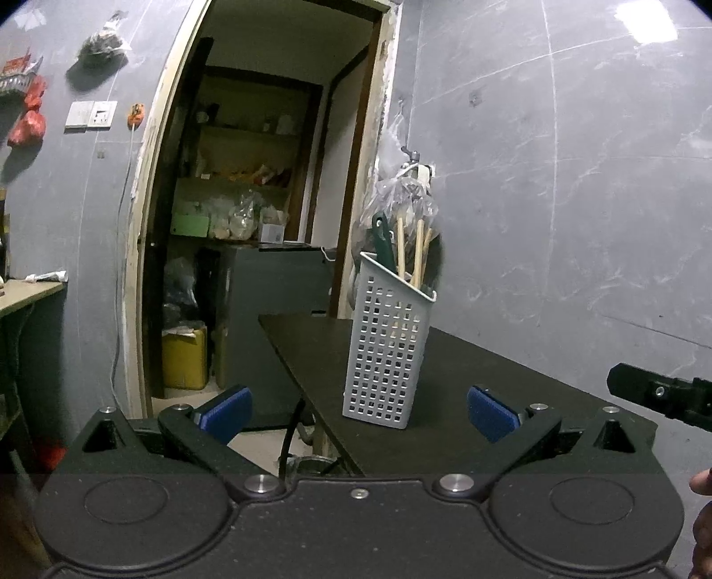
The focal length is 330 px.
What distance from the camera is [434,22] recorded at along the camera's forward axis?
90.1cm

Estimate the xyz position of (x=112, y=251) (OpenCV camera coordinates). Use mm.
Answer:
(-694, -154, 755)

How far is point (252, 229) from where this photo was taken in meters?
2.085

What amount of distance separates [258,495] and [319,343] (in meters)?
0.555

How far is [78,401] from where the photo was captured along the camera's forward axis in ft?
2.473

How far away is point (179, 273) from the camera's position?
5.643 ft

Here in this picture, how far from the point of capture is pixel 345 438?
305 millimetres

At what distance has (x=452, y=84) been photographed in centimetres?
84.9

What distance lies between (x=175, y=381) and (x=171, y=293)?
486mm

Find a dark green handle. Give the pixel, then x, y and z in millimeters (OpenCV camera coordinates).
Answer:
[382, 242], at (30, -76, 399)

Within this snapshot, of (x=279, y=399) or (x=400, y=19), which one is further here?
(x=279, y=399)

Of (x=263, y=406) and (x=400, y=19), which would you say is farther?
(x=263, y=406)

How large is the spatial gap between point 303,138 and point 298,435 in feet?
5.952

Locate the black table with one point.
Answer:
[489, 378]

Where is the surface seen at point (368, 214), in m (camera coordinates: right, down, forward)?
(0.027, -0.229, 0.823)

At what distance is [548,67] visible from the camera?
532mm

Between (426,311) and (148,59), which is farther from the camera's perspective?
(148,59)

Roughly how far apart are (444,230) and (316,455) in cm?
93.7

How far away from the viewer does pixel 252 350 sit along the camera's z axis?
1373 millimetres
